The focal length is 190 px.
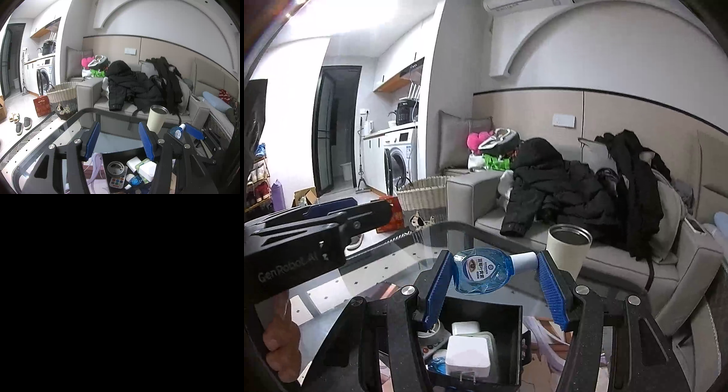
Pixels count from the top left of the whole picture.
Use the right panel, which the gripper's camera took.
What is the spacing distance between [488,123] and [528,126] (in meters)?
0.365

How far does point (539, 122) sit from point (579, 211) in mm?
883

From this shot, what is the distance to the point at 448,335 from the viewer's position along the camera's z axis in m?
0.224

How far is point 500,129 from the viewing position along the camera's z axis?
139.0cm

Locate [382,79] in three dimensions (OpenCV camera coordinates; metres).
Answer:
(-1.670, -1.938, 1.871)

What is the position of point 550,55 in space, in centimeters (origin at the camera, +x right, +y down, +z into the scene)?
(46.0, -126.4, 108.0)

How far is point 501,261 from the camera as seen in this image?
0.365ft

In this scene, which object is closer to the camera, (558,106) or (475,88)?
(558,106)

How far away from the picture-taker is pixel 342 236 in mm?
65

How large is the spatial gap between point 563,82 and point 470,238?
4.383 ft

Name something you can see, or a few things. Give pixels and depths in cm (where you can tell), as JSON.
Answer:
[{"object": "small clear-blue bottle", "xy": [483, 270]}, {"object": "white charger", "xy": [468, 356], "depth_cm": 14.4}, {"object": "open black box", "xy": [486, 312], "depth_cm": 22.1}]

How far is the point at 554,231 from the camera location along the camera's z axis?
1.101ft

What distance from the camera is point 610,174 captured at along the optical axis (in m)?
0.694

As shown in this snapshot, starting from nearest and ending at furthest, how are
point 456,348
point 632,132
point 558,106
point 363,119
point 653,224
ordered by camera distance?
point 456,348 < point 653,224 < point 632,132 < point 558,106 < point 363,119

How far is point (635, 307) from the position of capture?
0.056 metres

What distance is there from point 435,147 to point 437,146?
2.3 centimetres

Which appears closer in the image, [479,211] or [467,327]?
[467,327]

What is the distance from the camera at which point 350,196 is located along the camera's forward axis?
2.130 metres
